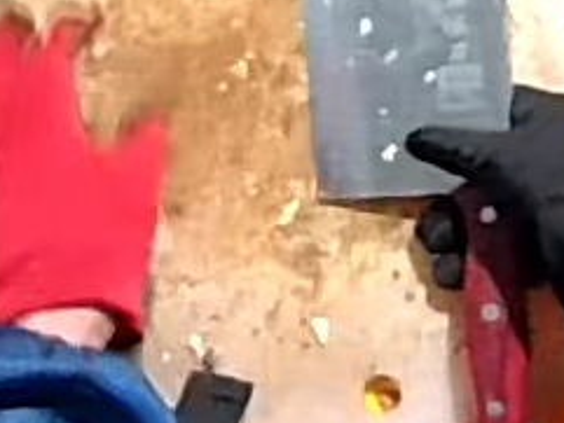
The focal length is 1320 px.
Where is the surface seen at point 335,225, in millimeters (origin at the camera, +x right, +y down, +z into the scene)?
(25, 7, 631)

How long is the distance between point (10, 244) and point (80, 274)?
33 mm

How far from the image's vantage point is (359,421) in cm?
63.4

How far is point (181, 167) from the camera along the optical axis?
63.8 centimetres

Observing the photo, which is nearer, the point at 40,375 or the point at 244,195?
the point at 40,375

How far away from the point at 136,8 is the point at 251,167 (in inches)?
3.82

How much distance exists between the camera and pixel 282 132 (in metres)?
0.631

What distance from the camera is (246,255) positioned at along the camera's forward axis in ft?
2.084

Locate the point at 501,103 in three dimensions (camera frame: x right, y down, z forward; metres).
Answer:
(0.098, -0.048, 0.594)

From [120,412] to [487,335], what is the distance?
0.184 meters

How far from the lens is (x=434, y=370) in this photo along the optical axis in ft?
2.067

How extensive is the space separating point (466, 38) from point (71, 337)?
23.3 cm

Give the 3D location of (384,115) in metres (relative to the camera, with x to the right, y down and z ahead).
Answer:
(0.048, -0.045, 0.618)

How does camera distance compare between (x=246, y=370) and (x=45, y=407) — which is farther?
(x=246, y=370)

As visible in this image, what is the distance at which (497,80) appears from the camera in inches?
23.50

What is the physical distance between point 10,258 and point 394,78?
0.205 meters

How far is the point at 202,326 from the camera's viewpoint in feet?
2.090

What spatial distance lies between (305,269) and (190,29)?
129 millimetres

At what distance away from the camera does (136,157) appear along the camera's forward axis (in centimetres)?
53.8

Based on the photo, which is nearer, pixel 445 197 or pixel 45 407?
pixel 45 407

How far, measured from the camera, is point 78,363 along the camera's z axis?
1.567ft
